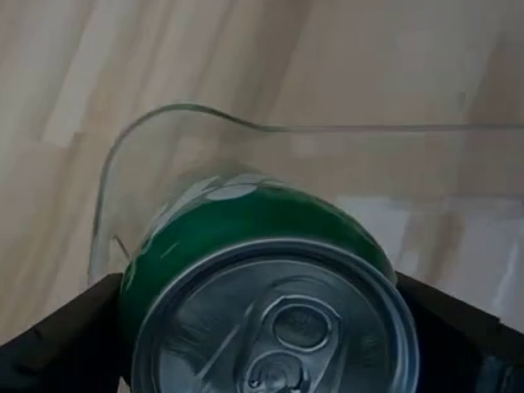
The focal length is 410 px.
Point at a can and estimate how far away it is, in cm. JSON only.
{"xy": [265, 316], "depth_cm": 7.6}
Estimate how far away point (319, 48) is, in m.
0.257
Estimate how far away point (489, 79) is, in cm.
23.8
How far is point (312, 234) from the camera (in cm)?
7.9
